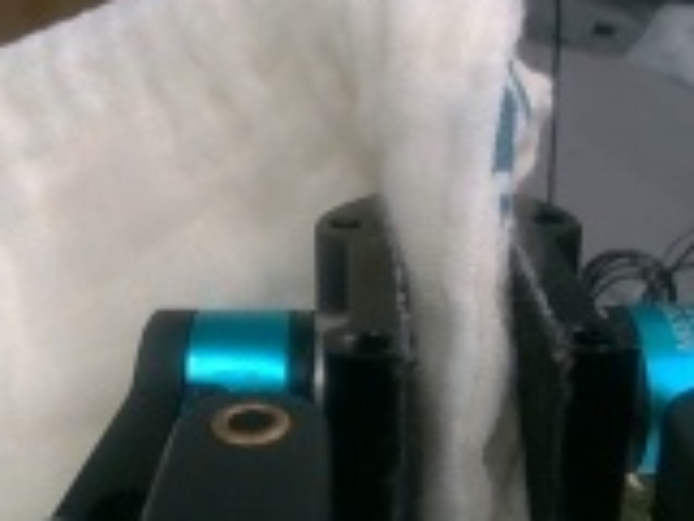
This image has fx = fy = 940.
Point (23, 19) lies at roughly 1.64 m from the camera.
Point (23, 19) and point (575, 71) are 1.23 m apart.
From the viewpoint of this photo, point (674, 260) is 1.61 m away.
